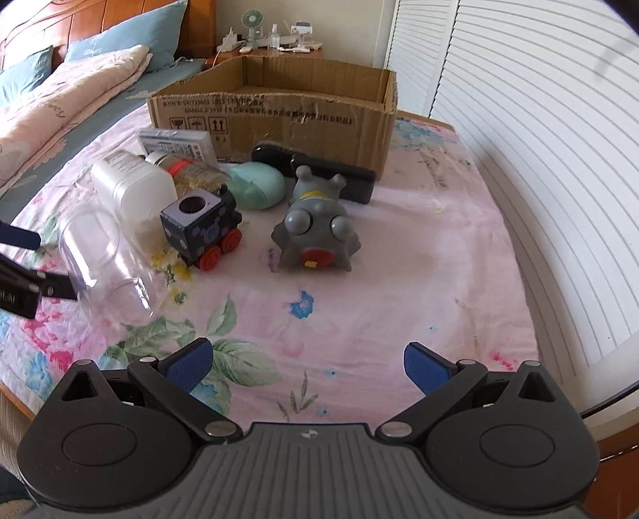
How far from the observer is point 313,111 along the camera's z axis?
0.229 m

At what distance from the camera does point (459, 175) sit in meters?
0.303

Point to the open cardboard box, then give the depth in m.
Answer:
(279,116), 0.237 m

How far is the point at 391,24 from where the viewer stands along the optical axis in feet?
3.351

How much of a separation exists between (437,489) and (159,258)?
21.8cm

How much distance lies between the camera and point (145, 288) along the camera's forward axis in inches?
7.30

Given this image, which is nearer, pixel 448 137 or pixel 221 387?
pixel 221 387

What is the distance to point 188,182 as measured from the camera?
0.644 ft

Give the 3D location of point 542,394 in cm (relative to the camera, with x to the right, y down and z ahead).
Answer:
(6.8, 3.5, 6.2)

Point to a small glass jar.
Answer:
(187, 170)

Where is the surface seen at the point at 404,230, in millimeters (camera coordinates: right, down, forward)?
(79, -36, 236)

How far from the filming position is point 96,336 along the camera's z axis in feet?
0.520

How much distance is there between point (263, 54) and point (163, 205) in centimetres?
115.5

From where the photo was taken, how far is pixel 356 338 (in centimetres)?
17.4

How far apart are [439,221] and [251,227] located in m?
0.163

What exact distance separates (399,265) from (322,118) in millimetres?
141

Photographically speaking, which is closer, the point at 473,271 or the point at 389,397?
the point at 389,397

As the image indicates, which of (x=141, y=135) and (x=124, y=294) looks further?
(x=141, y=135)

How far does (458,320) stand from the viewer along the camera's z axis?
0.592 ft
